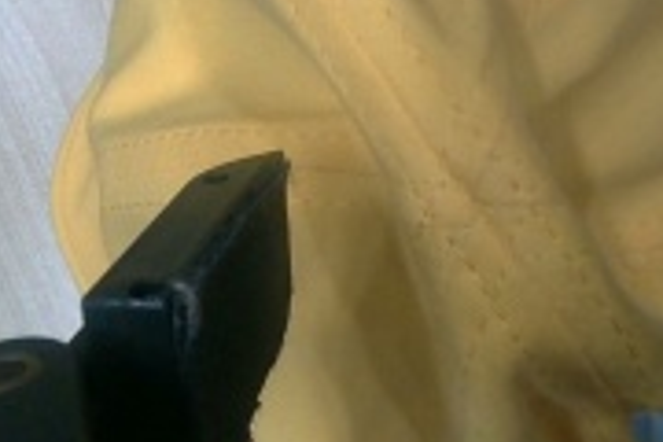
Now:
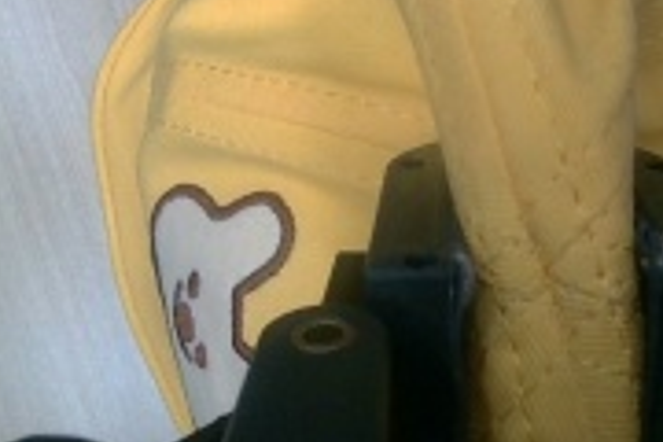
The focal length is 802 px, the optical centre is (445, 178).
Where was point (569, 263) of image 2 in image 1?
moved
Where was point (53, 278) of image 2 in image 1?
[19, 297]
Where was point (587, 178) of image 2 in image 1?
moved
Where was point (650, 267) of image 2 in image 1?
on the gripper
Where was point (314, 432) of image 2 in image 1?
on the gripper
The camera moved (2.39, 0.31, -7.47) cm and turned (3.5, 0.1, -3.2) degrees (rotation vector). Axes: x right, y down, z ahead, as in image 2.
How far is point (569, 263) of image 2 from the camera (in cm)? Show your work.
Same point in image 1: it moved, so can't triangulate
Depth ≈ 8.7 cm
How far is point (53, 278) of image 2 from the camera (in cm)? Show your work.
Same point in image 1: (19, 297)
Lens distortion: small
With the camera's turn undone = (19, 297) rotated by (-3.5, -0.1, 3.2) degrees = (5, 323)
Disparity in x = 5 − 53 = -48 px
Pixels from centre = 5 − 445 = -440 px
Depth = (focal length × move right − pixels from centre × move ahead) ÷ disparity = (802 × 2.39 − (-440) × (-7.47)) ÷ (-48) = (1916.78 − 3286.8) ÷ (-48) = -1370.02 ÷ (-48) = 28.5 cm
